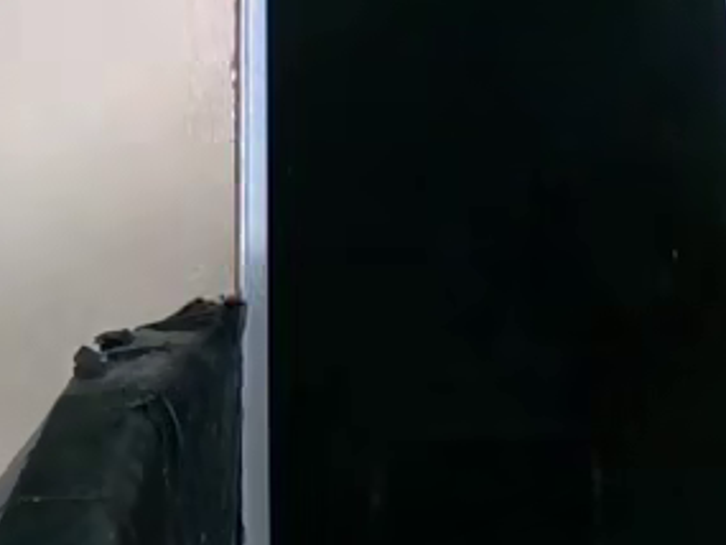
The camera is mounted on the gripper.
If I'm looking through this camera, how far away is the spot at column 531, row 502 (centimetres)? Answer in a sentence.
The spot at column 531, row 502 lies at roughly 9.2 centimetres from the camera.
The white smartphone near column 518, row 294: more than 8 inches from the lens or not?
Nope.
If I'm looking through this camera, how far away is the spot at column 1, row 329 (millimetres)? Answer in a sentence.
Relative to the camera, the spot at column 1, row 329 sits at a depth of 132 millimetres.
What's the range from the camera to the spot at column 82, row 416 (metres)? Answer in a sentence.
Looking through the camera, the spot at column 82, row 416 is about 0.073 metres away.
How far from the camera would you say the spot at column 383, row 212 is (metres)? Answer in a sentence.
The distance between the lens and the spot at column 383, row 212 is 0.103 metres.
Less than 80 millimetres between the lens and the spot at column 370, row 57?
Nope.
